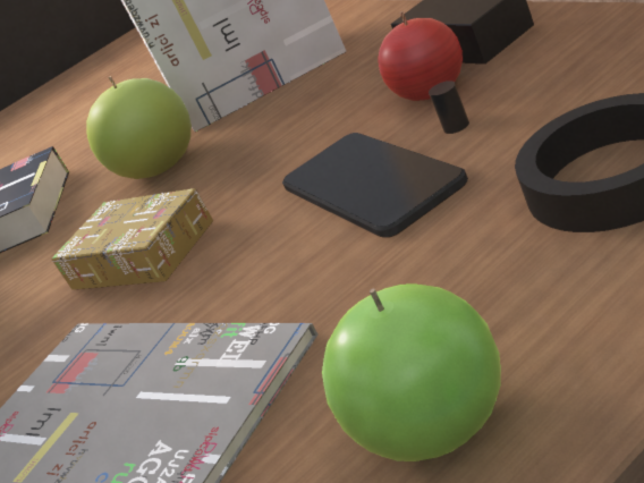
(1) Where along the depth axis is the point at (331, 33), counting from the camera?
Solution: Roughly 34.3 inches
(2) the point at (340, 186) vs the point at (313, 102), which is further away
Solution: The point at (313, 102)
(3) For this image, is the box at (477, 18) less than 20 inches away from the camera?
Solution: Nope
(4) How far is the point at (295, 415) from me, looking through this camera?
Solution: Roughly 19.1 inches
